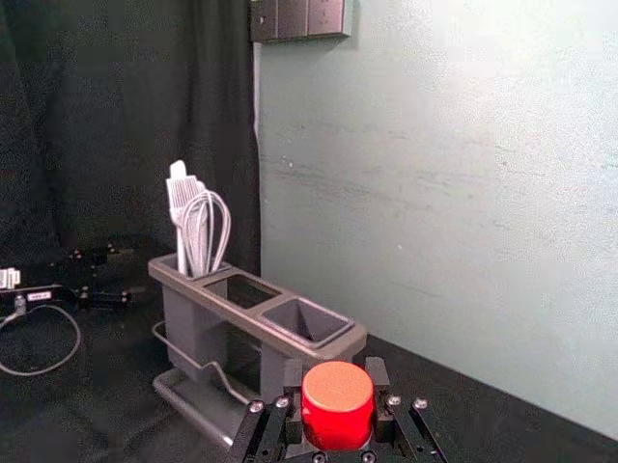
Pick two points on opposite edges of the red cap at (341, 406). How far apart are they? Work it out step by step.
Actual size ≈ 2.5 cm
Edges: (302, 406), (373, 406)
Size in the image = 373 - 302 = 71 px
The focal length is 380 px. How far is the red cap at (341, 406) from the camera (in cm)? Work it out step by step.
Distance = focal length × actual size / size in the image = 380 × 2.5 / 71 = 13.4 cm
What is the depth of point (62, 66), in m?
0.773
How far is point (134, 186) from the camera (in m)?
0.942
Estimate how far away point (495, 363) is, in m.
0.780
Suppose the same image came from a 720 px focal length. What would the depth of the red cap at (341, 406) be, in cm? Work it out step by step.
Distance = focal length × actual size / size in the image = 720 × 2.5 / 71 = 25.4 cm
